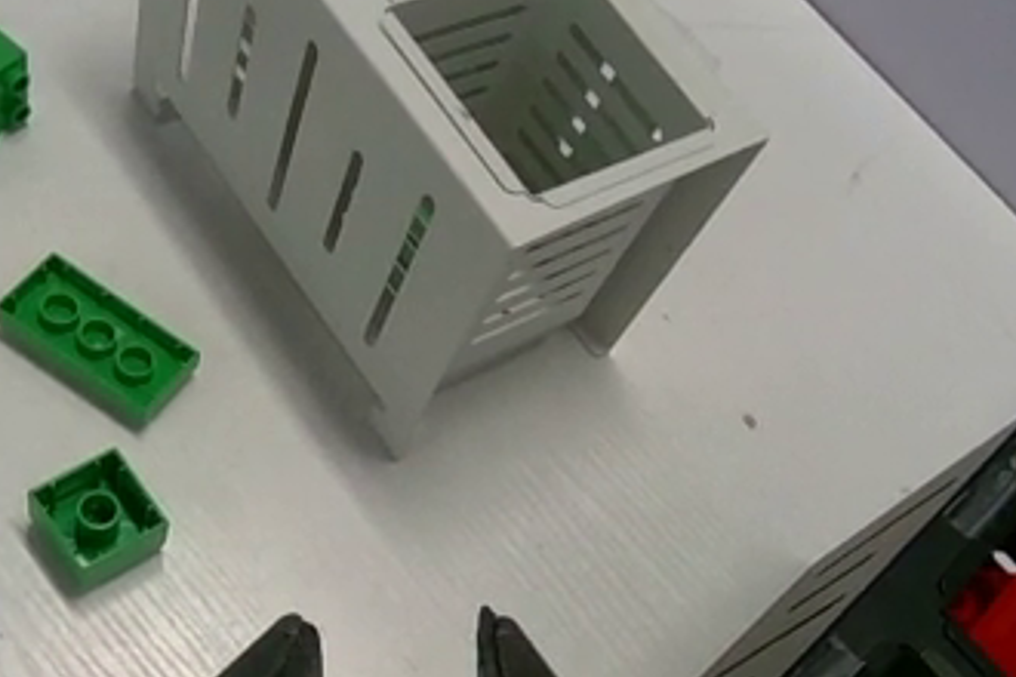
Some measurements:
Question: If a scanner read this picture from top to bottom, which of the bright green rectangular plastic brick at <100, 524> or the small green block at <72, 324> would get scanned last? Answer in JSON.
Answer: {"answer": "the bright green rectangular plastic brick"}

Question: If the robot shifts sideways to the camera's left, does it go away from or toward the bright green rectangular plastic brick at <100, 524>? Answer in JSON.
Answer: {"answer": "toward"}

